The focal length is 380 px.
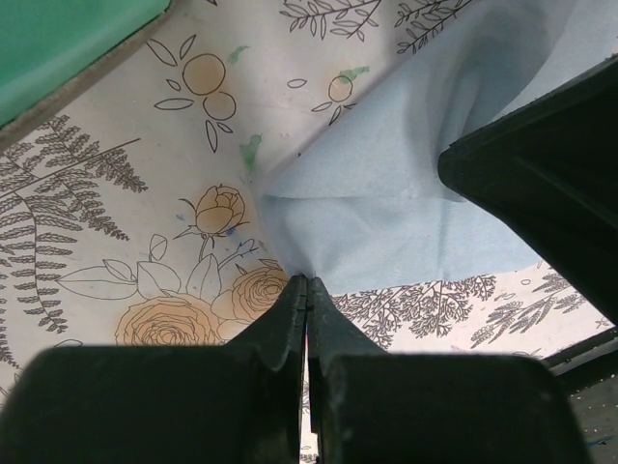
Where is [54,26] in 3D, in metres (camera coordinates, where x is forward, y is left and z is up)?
(0.075, 0.052, 0.042)

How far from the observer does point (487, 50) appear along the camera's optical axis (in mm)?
128

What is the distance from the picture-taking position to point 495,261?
170 mm

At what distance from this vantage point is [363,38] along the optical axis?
0.388 feet

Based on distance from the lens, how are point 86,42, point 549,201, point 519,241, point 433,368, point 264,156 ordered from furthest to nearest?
point 519,241 > point 264,156 > point 549,201 > point 86,42 > point 433,368

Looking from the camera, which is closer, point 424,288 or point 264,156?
point 264,156

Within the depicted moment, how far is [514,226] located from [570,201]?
20 millimetres

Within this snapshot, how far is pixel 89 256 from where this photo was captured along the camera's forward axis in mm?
128

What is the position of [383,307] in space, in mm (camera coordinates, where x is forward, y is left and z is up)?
(168, -33, -32)

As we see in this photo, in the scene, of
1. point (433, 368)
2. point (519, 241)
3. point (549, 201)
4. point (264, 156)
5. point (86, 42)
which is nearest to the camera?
point (433, 368)

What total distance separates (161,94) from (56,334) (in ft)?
0.315

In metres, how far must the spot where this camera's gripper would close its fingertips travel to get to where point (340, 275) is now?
0.015

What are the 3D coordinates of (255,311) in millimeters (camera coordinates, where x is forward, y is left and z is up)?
(153, 22, -31)

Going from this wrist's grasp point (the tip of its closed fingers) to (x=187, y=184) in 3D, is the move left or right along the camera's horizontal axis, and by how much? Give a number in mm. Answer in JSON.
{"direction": "left", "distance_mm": 39}

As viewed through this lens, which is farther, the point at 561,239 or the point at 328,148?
the point at 328,148

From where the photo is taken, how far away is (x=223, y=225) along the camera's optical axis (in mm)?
134

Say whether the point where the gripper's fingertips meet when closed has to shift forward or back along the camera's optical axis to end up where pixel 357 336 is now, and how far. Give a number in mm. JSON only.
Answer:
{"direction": "back", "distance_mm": 62}

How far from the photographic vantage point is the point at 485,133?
0.365 feet

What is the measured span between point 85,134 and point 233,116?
0.044 metres

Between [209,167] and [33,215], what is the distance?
5.7cm

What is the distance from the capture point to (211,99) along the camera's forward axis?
0.116 metres

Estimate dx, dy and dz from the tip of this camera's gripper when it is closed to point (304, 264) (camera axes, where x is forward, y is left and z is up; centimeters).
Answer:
(-0.2, 0.0, 0.8)

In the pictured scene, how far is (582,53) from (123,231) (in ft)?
0.573

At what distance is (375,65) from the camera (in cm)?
12.3

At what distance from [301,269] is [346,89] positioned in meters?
0.068

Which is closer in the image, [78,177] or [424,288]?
[78,177]

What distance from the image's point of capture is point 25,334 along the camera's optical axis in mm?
134
